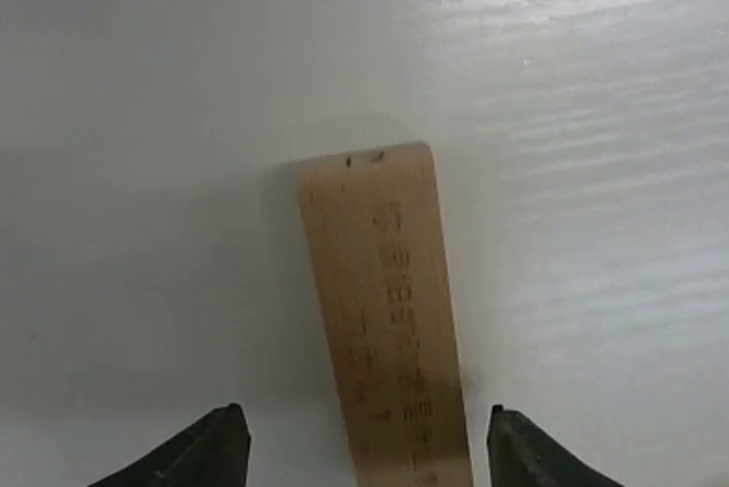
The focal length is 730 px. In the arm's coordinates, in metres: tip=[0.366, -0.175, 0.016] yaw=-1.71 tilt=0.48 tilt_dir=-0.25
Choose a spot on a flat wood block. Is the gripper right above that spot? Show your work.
Flat wood block: at (386, 306)
Spot straight below the gripper: (363, 425)
Error right in the picture ≈ 0.004 m
Error up in the picture ≈ 0.027 m
Picture right, in the arm's axes = (cos(yaw), sin(yaw)) = (cos(-1.71), sin(-1.71)) = (-0.139, -0.990)
Picture up, in the arm's axes = (-sin(yaw), cos(yaw)) = (0.990, -0.139)
Move = error right * picture right + error up * picture up = 0.004 * (-0.139, -0.990) + 0.027 * (0.990, -0.139) = (0.026, -0.008) m
Goal = tip + move = (0.366, -0.175) + (0.026, -0.008) = (0.392, -0.183) m
Length of the move = sqrt(0.026^2 + (-0.008)^2) = 0.027 m
Lined up (within 0.02 m)? 0.027 >= 0.02, so no
